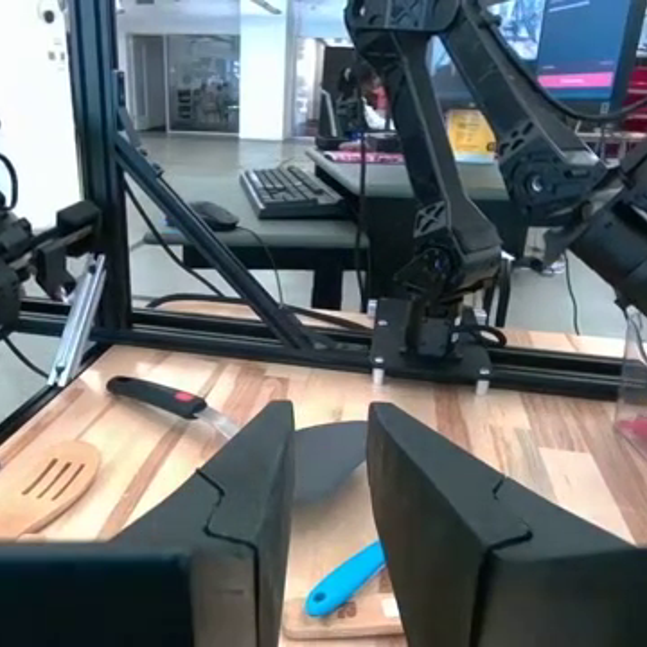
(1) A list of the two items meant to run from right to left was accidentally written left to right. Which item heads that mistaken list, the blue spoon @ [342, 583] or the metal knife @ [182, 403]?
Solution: The metal knife.
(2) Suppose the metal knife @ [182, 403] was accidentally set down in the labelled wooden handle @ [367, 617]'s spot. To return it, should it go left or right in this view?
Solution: Left.
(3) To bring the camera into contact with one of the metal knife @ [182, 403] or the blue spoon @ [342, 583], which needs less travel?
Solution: The blue spoon.
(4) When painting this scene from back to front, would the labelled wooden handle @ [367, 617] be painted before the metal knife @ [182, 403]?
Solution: No.
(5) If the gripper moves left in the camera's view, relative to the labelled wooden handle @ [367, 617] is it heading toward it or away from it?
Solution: Away from it.
